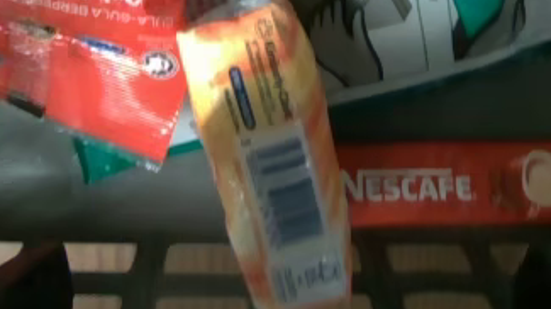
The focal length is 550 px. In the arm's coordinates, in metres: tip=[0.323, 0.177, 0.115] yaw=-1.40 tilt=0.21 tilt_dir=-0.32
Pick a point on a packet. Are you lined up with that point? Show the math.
Packet: at (248, 60)
Spot straight below the gripper: (273, 208)
Error right in the image ≈ -0.006 m
Error up in the image ≈ 0.032 m
Image right, in the arm's axes = (cos(yaw), sin(yaw)) = (cos(-1.40), sin(-1.40)) = (0.170, -0.985)
Image up, in the arm's axes = (-sin(yaw), cos(yaw)) = (0.985, 0.170)
Move = error right × image right + error up × image up = -0.006 × (0.170, -0.985) + 0.032 × (0.985, 0.170) = (0.030, 0.011) m
Target = tip + move = (0.323, 0.177) + (0.030, 0.011) = (0.353, 0.188) m
Length of the move = √(0.030² + 0.011²) = 0.032 m
Lined up (within 0.02 m)? 0.032 ≥ 0.02, so no
